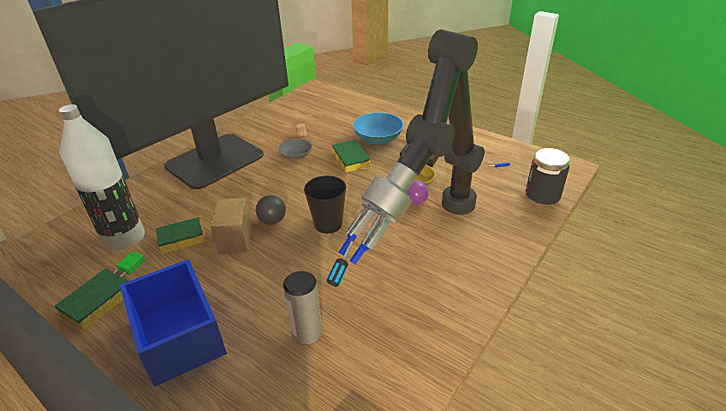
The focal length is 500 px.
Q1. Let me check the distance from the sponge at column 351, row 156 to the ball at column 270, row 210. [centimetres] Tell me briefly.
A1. I get 30.2 centimeters.

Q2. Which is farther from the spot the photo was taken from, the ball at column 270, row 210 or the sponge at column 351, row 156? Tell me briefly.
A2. The sponge, I'd say.

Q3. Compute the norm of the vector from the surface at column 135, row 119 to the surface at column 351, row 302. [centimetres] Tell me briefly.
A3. That's roughly 63.8 centimeters.

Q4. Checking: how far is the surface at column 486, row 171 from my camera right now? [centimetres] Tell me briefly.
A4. It's 125.3 centimeters away.

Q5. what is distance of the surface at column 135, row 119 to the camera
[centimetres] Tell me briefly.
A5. Roughly 111.0 centimeters from the viewpoint.

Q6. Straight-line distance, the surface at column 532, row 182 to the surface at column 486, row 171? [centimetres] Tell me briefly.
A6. About 14.8 centimeters.

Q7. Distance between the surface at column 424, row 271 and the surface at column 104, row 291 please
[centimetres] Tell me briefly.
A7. approx 60.7 centimeters

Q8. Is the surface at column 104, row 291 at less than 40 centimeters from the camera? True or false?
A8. False.

